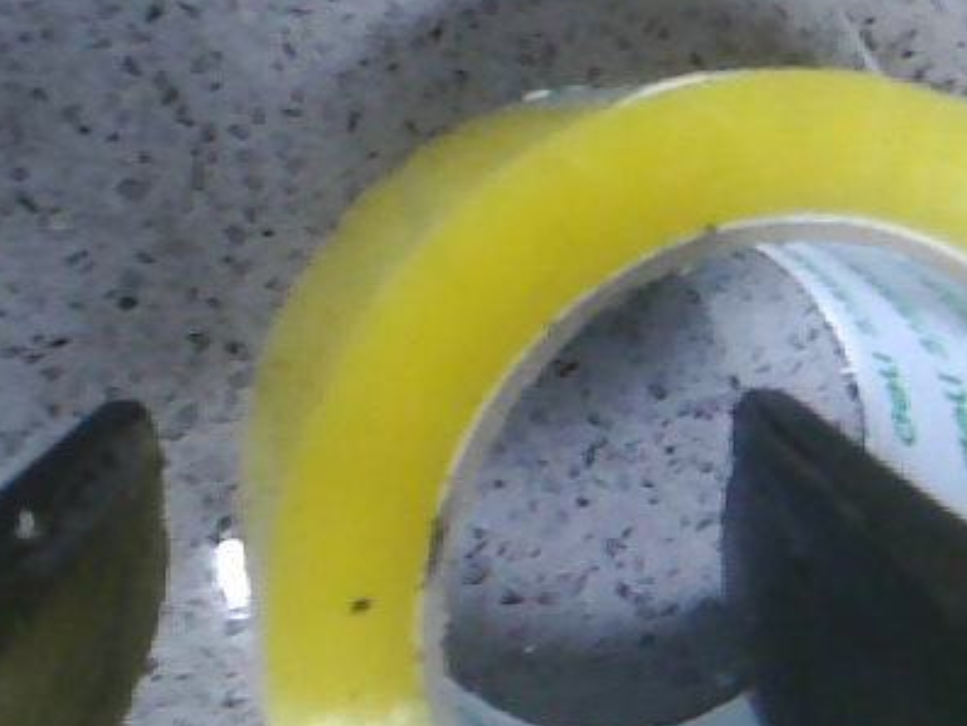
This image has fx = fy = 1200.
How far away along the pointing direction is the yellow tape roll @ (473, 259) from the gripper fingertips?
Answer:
Approx. 0.5 cm.
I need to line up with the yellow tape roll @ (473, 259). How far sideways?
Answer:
For the yellow tape roll @ (473, 259): 0.3 cm to the right.
